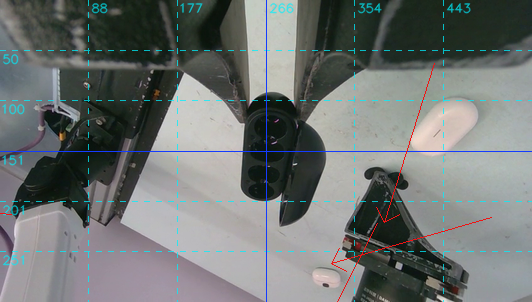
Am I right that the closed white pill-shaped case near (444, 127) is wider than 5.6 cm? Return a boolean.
False
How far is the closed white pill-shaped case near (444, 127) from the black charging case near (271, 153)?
The distance is about 20.3 cm.
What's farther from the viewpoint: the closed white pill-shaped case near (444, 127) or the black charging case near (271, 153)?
The closed white pill-shaped case, by depth.
